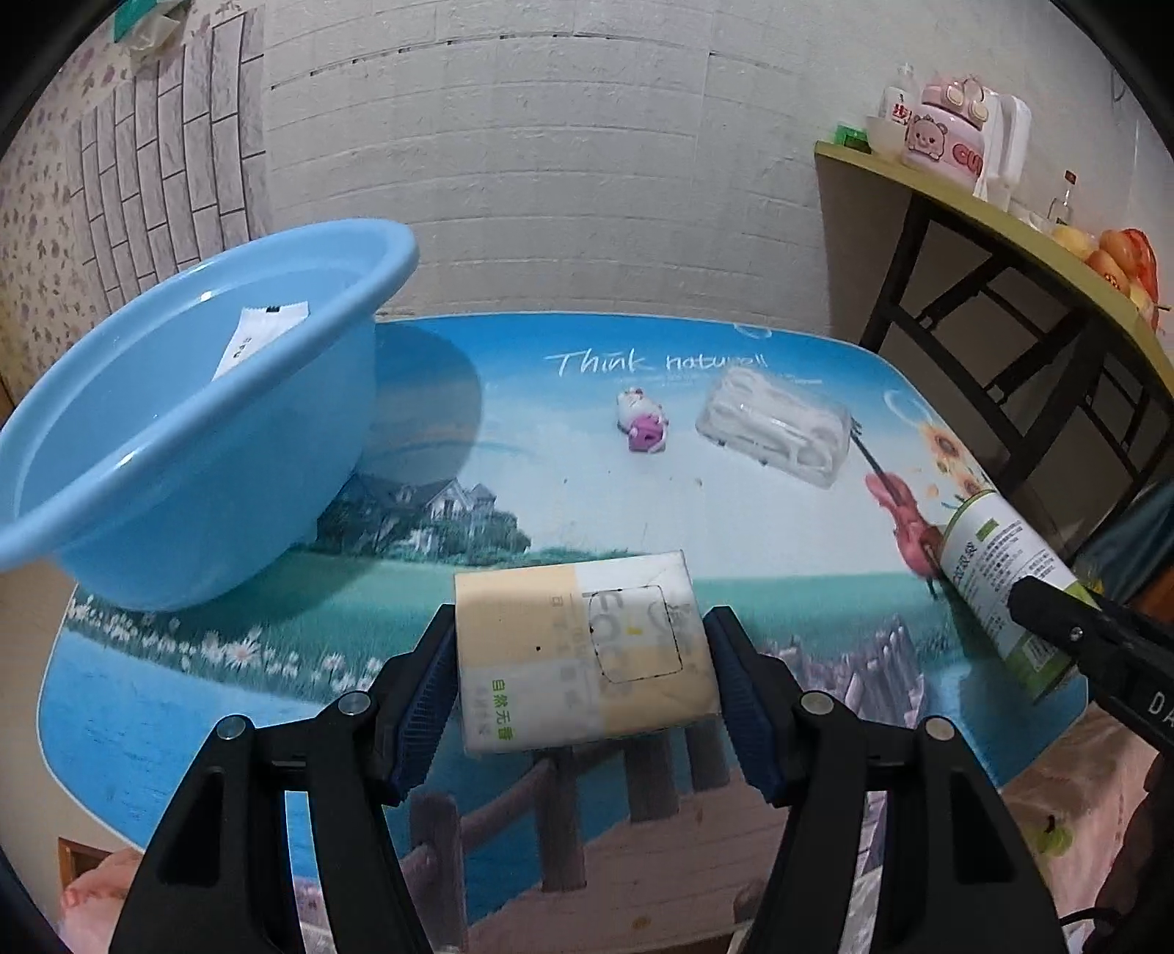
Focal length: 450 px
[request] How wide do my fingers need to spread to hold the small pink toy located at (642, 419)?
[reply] Around 1.0 inches
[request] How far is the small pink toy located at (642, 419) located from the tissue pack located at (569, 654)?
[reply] Around 5.3 inches
